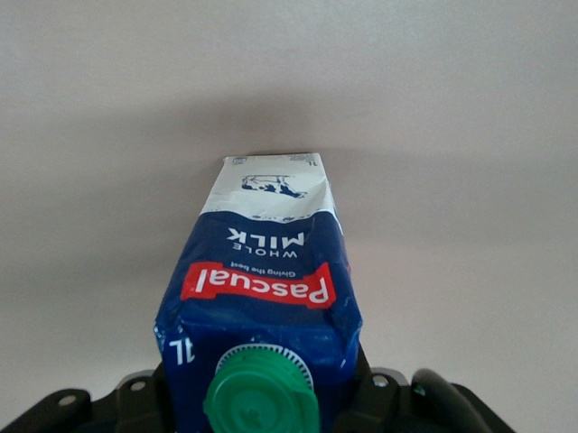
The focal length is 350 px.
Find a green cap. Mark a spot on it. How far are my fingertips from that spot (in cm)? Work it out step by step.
Where the fingertips would meet: pixel (267, 345), depth ≈ 16.4 cm
Green cap: pixel (259, 392), depth ≈ 9.7 cm
Ahead = object depth - fingertip depth = 9.7 - 16.4 = -6.7 cm
Right of the fingertips ≈ 0.2 cm
Down from the fingertips ≈ -1.1 cm
Straight-line distance = √(ahead² + right² + down²) = √((-6.7)² + 0.2² + (-1.1)²) = 6.8 cm
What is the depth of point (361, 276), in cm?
34.2
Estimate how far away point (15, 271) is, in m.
0.340
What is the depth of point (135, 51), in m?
0.260
